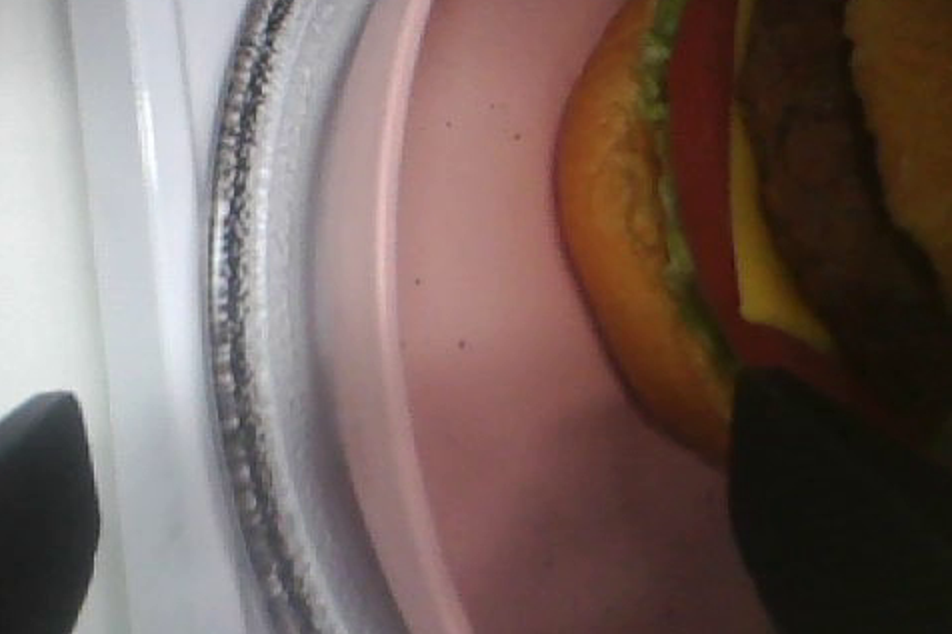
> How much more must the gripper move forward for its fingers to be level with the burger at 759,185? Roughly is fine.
4 cm.
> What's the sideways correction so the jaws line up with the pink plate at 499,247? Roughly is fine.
Estimate: 2 cm right.
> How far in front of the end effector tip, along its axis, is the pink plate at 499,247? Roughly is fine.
6 cm.
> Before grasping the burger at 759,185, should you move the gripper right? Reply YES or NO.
YES.
